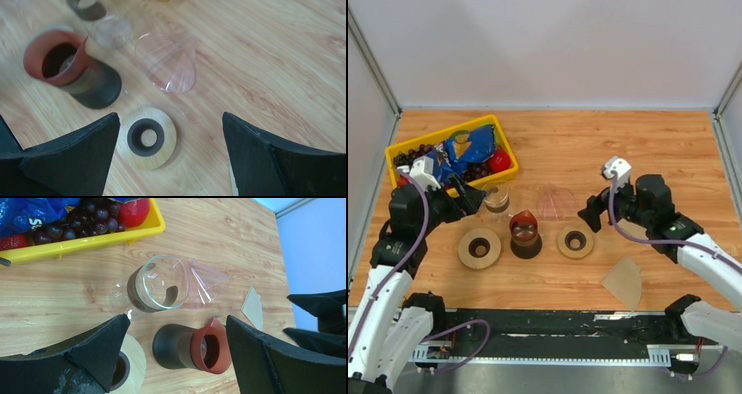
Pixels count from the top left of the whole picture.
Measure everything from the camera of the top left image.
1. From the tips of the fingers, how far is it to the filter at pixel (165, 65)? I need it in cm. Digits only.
20.7
